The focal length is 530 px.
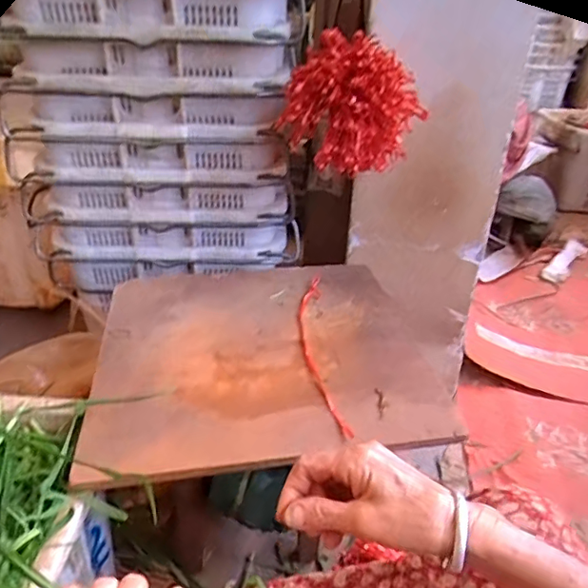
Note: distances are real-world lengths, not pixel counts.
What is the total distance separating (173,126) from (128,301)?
0.385m

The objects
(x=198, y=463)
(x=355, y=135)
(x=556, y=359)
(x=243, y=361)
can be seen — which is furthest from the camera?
(x=556, y=359)

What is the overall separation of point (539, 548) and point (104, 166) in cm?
99.3

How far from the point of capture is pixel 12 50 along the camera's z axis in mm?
959

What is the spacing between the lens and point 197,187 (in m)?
1.099

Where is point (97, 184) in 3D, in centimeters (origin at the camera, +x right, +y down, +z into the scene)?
(-39.8, -22.3, 107.8)

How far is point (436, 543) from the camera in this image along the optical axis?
1.119 feet

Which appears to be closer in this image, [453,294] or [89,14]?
[89,14]

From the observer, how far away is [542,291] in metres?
1.949

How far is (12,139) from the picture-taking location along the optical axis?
1024mm

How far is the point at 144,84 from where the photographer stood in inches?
39.24

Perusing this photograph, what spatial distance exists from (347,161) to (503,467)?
2.280ft

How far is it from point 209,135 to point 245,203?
158 millimetres

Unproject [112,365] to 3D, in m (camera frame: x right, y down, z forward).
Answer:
(-0.245, 0.097, 0.718)

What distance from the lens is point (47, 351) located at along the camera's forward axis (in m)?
1.205

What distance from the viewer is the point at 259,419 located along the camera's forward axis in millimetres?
639

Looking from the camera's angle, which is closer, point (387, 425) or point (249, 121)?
point (387, 425)

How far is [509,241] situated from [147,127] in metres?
1.967

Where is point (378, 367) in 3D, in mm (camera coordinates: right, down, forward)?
(114, 100, 721)

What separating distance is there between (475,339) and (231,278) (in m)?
0.808

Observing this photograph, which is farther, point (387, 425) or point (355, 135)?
point (355, 135)

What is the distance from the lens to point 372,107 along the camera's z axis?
3.023 ft

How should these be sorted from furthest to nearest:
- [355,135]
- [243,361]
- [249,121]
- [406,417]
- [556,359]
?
[556,359], [249,121], [355,135], [243,361], [406,417]
